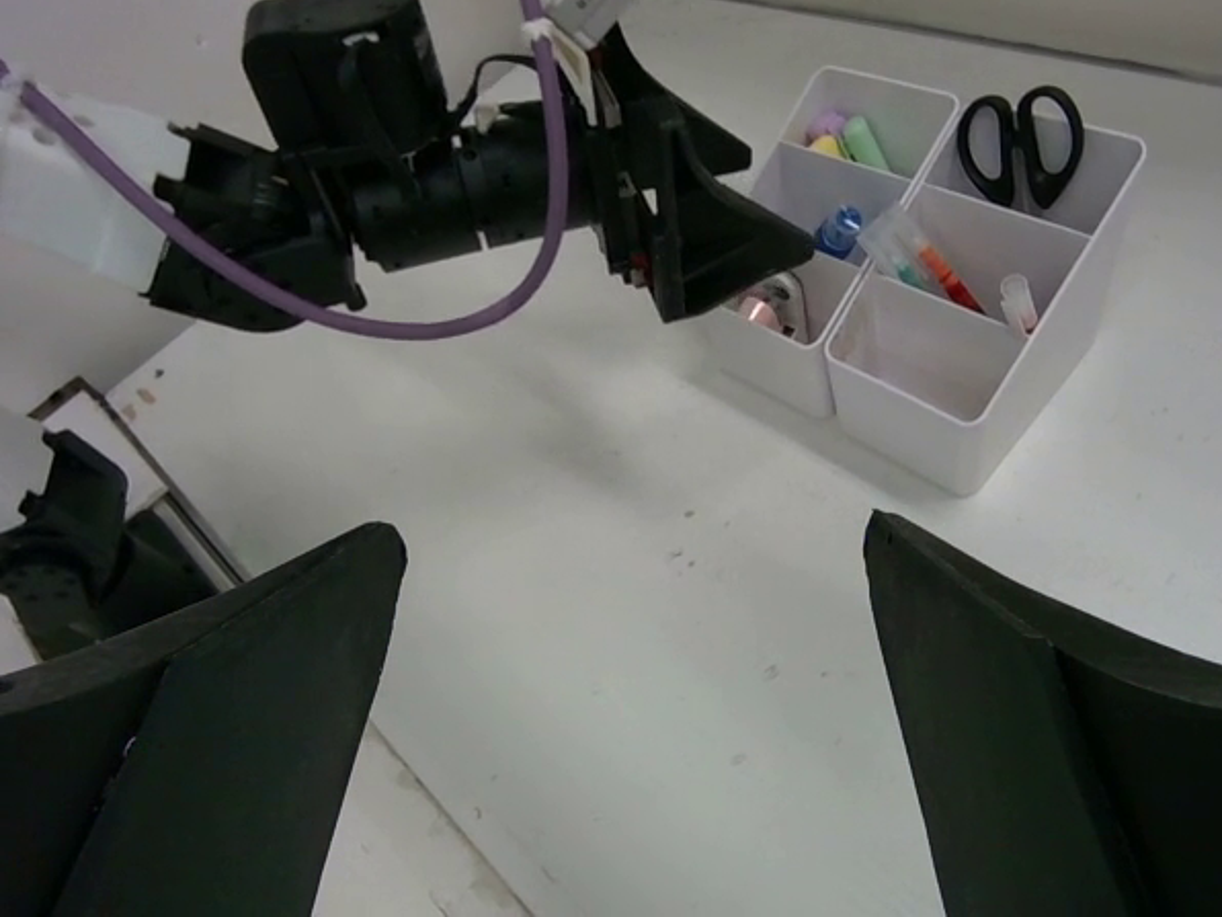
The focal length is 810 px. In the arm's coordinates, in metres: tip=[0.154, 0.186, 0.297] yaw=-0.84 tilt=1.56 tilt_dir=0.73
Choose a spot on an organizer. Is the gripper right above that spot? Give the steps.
Organizer: pixel (927, 378)
Where the gripper would land: (814, 860)
Gap right in the image: about 0.098 m
Gap up in the image: about 0.237 m
Image right, in the arm's axes = (cos(yaw), sin(yaw)) = (cos(-0.84), sin(-0.84)) = (0.667, -0.745)
Image up, in the arm's axes = (-sin(yaw), cos(yaw)) = (0.745, 0.667)
Move = gap right * image right + gap up * image up = 0.098 * (0.667, -0.745) + 0.237 * (0.745, 0.667) = (0.242, 0.085) m
Target = tip + move = (0.154, 0.186) + (0.242, 0.085) = (0.396, 0.271) m
Distance to move = sqrt(0.242^2 + 0.085^2) = 0.256 m
Lined up (within 0.02 m)? 0.256 >= 0.02, so no
